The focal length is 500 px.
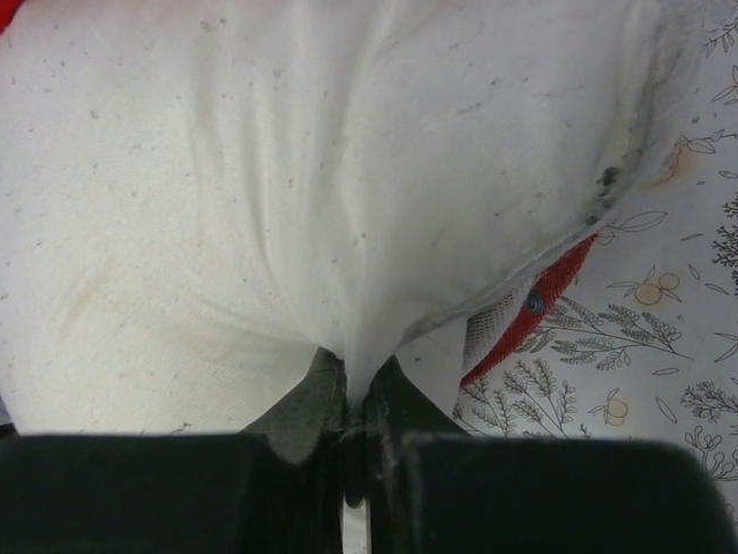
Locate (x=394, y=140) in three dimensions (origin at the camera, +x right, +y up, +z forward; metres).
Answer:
(0.007, 0.037, 0.134)

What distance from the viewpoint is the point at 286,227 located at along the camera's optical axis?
5.40 inches

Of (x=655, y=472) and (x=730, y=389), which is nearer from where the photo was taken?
(x=655, y=472)

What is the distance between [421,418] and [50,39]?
7.06 inches

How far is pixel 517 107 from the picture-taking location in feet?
0.433

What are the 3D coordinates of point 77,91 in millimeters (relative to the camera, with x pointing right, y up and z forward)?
(-97, 62, 163)

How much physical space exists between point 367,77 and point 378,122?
13 mm

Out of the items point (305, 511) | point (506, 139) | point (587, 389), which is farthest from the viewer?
point (587, 389)

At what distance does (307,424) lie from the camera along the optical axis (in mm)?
80

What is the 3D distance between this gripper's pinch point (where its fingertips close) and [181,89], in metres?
0.094

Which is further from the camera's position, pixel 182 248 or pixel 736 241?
pixel 736 241

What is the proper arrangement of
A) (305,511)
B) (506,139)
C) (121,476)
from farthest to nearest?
(506,139) → (305,511) → (121,476)

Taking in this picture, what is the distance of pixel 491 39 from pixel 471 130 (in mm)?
24

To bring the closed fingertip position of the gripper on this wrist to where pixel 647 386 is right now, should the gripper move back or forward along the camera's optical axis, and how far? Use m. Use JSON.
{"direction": "forward", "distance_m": 0.100}

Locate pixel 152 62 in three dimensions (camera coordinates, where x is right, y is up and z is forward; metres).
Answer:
(-0.068, 0.067, 0.154)

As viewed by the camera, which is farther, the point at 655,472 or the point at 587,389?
the point at 587,389

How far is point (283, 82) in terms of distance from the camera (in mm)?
140

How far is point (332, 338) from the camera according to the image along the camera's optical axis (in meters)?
0.126

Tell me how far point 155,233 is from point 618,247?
22.1 centimetres

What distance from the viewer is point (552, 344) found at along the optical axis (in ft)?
0.898

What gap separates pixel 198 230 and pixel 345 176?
4.8 cm

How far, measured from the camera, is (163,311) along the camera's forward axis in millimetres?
150

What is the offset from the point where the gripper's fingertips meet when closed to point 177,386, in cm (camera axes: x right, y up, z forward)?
(-5.6, -1.4, 0.3)

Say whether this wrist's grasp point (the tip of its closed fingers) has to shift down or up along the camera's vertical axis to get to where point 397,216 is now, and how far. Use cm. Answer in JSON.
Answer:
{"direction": "up", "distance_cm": 3.6}

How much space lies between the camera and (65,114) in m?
0.165

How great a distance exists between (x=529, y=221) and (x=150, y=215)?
0.113 metres

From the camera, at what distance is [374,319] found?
12.2 cm
